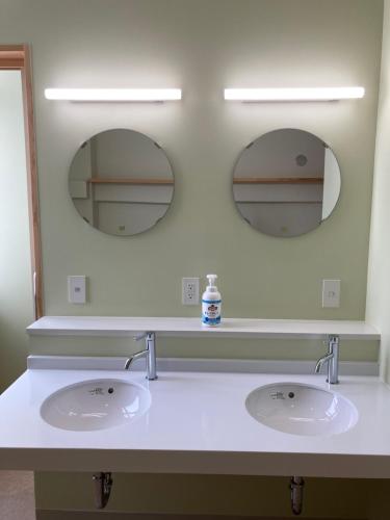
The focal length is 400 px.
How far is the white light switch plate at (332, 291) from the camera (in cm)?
172.0
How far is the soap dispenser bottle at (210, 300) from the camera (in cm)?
163.9
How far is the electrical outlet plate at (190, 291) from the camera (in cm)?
174.9
